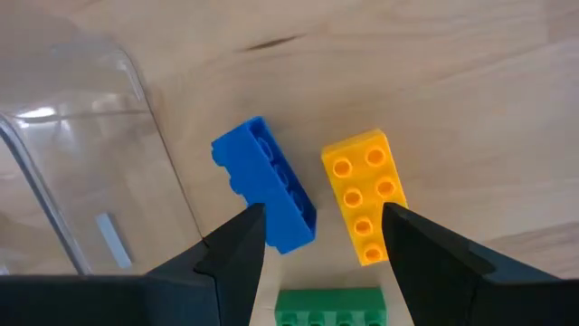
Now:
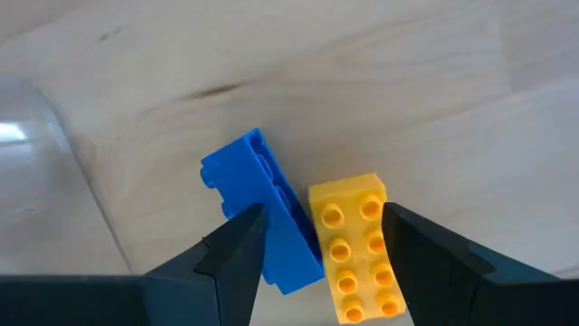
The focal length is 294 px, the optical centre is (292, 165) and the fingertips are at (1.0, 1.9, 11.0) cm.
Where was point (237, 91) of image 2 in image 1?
[284, 47]
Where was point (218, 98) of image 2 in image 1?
[267, 52]
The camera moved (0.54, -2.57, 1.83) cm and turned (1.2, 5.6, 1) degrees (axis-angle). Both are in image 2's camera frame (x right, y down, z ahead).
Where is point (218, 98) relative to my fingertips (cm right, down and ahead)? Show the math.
In image 1: (267, 52)
Lens distortion: small
Without the rotation = (267, 52) rotated by (-1.2, -5.6, -1) degrees = (236, 58)
Shift in y = 58 - 98 = -40 px
Pixels from centre = 58 - 165 = -107 px
Depth = (focal length * move down - pixels from centre * move ahead) / shift = (294 * (-2.57) - (-107) * 1.83) / (-40) = (-755.58 - (-195.81)) / (-40) = -559.77 / (-40) = 14.0 cm
Right of the camera = (x - centre x) * depth / focal length = (218 - 292) * 14.0 / 294 = -3.5 cm
Down from the camera = (y - centre y) * depth / focal length = (98 - 165) * 14.0 / 294 = -3.2 cm
From the fingertips = (right, down, depth) - fingertips = (-3.5, -3.2, 14.0) - (1.0, 1.9, 11.0) = (-4.5, -5.1, 3.0) cm
Between the fingers? no
